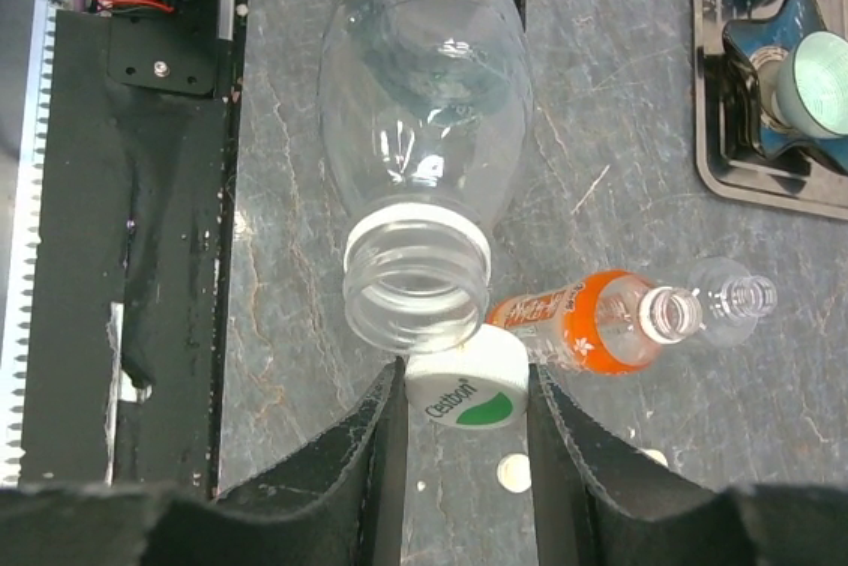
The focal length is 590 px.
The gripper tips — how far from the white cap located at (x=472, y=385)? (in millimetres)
~16mm

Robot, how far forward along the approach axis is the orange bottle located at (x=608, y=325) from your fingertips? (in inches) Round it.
~5in

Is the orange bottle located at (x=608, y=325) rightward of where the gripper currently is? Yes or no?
yes

